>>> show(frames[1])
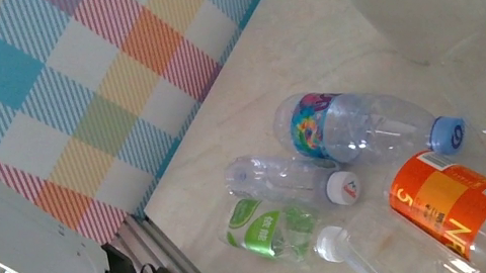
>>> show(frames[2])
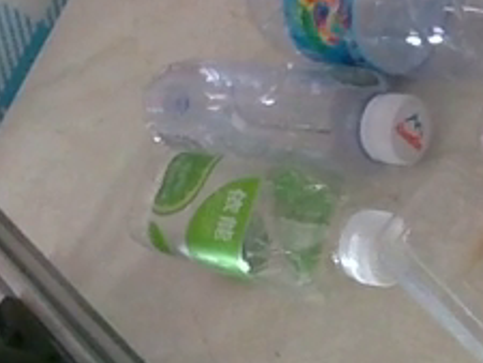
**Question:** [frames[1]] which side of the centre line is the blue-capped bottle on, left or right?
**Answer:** right

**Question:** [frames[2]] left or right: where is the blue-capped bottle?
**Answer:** right

